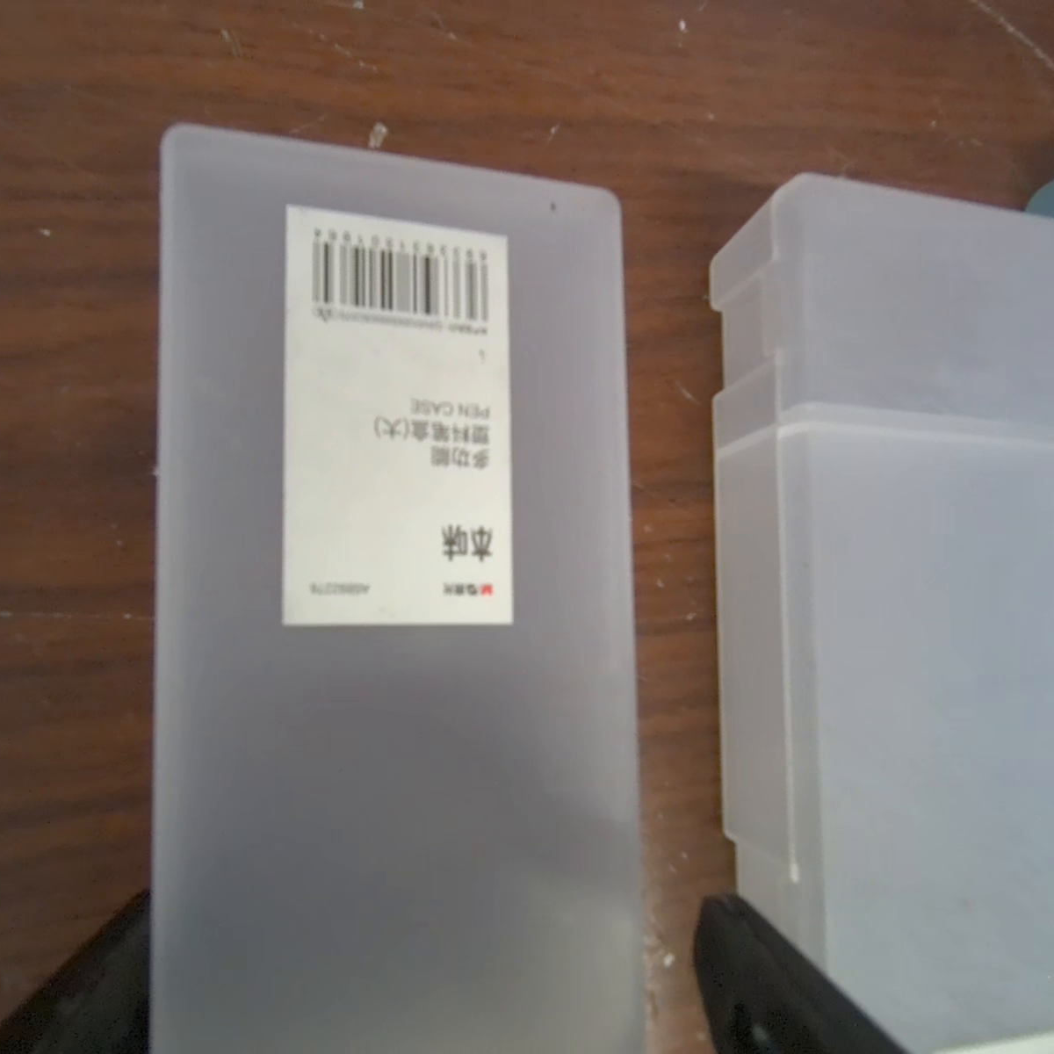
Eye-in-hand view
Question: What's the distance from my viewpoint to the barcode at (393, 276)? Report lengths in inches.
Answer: ~3.4 inches

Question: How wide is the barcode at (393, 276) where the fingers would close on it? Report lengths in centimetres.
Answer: ~1.0 centimetres

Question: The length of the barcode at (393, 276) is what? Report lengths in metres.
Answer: ~0.026 metres

